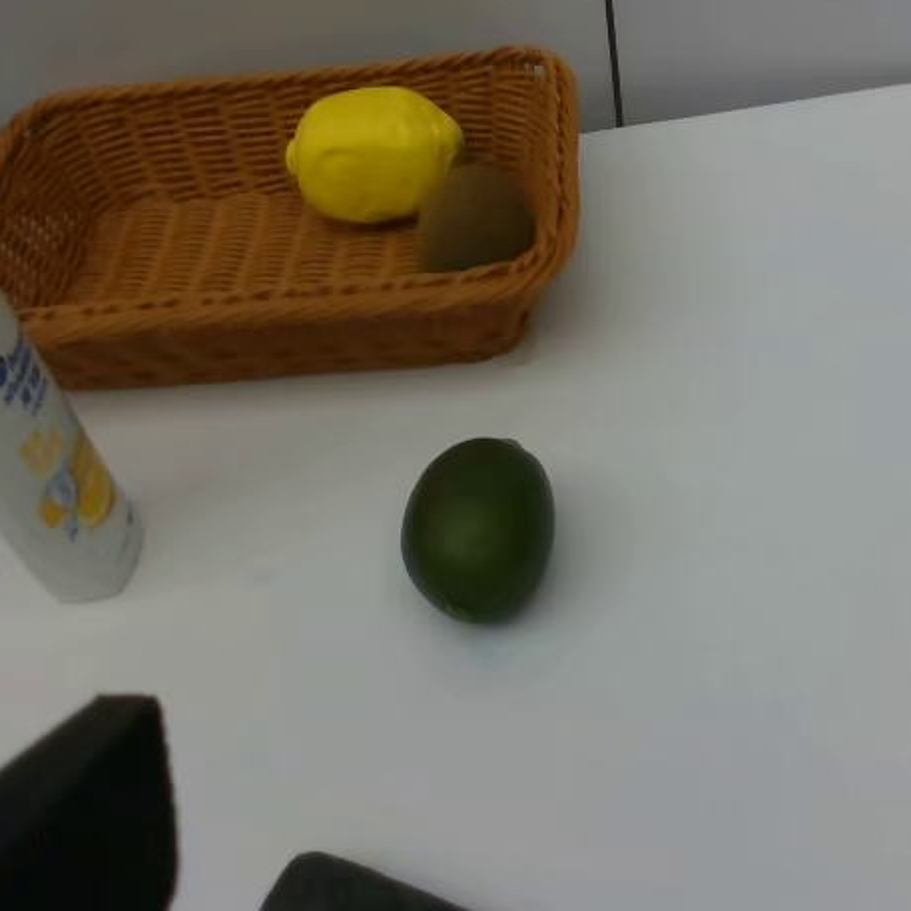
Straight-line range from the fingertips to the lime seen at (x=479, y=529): 31.1 centimeters.
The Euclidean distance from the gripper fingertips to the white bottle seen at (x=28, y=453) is 35.4 centimeters.
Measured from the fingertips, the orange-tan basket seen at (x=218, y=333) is 42.7 centimeters away.
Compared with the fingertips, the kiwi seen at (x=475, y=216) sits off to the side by 2.7 centimeters left.
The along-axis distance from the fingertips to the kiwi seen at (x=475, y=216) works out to 42.8 centimeters.
